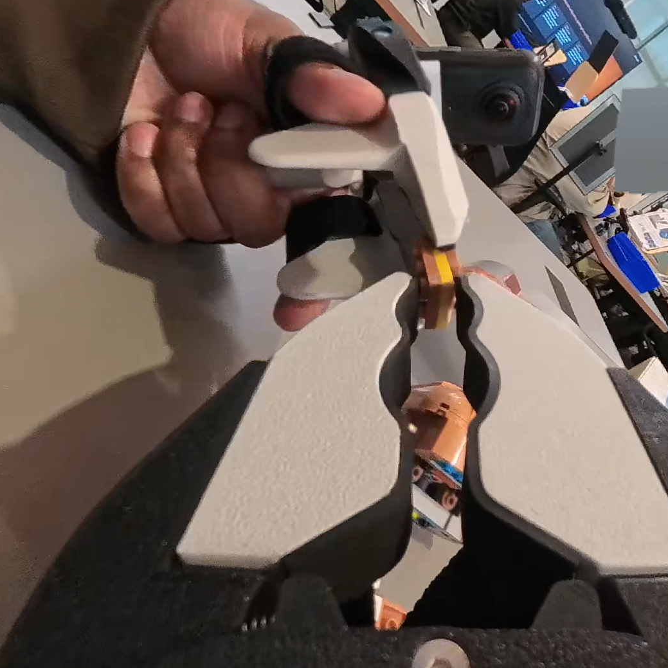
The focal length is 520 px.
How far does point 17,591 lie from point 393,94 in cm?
16.9

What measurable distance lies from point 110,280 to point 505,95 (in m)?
0.194

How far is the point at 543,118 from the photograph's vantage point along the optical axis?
2044 mm

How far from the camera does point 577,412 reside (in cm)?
7.9

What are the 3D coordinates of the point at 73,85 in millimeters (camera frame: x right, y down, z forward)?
(-94, -94, 216)

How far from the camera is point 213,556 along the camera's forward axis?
6.9 centimetres

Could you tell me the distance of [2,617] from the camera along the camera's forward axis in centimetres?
14.7

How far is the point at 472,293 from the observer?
11.2 cm

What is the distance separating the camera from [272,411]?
0.089 meters

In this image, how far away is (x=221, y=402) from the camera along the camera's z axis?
9.2 centimetres

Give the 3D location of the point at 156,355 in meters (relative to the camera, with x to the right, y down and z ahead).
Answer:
(-0.063, 0.007, 0.214)

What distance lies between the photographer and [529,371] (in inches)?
3.51

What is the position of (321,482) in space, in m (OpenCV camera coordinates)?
(-0.001, 0.021, 0.076)

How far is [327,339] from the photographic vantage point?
0.104 metres
